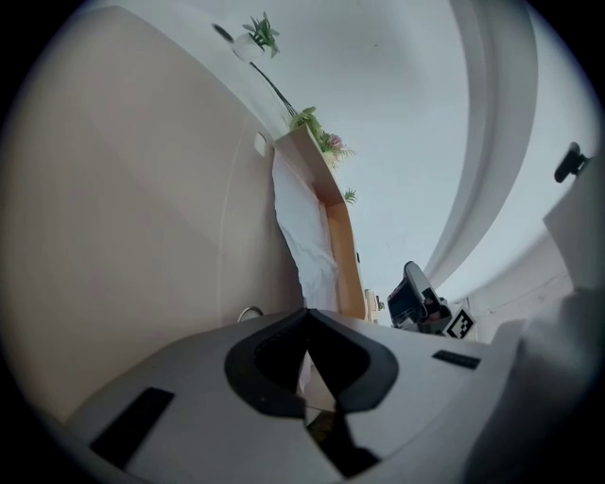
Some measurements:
> Farther one, the spot at (x=252, y=126) or the spot at (x=327, y=198)?
The spot at (x=327, y=198)
> How far into the scene is the spot at (x=371, y=145), counting from the camera?
14.6 inches
> Is the spot at (x=375, y=241) further back in the scene than the spot at (x=318, y=216)?
Yep
> Need depth of the spot at (x=287, y=185) from the camera.
7.6 inches
> At what distance from the camera does the spot at (x=323, y=165) appear?
8.2 inches
